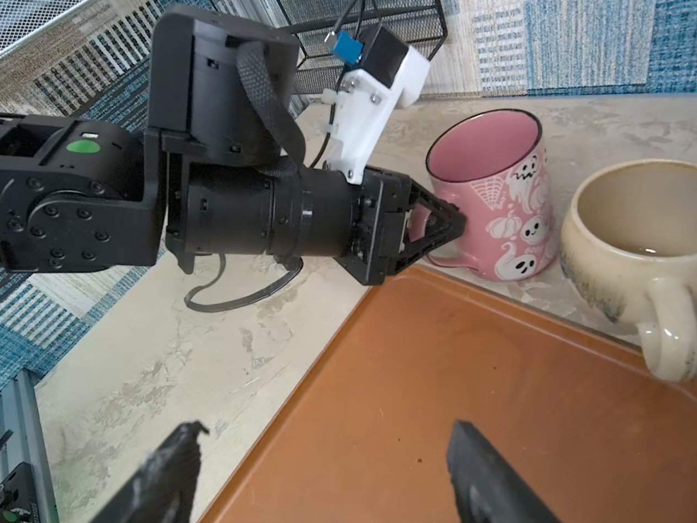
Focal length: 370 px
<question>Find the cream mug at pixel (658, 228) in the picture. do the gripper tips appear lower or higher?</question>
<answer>lower</answer>
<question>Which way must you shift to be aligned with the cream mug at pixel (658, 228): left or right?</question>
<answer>right</answer>
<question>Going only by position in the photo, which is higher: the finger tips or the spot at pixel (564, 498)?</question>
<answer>the finger tips</answer>
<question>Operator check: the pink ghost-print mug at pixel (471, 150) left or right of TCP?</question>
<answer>right</answer>
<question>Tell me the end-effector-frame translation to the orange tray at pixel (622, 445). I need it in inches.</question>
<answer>right by 7.4 inches, down by 4.9 inches, forward by 3.4 inches</answer>
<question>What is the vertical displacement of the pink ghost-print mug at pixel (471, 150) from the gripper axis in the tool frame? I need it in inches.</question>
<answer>up by 0.2 inches</answer>
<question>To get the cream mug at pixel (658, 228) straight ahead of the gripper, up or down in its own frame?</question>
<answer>down</answer>
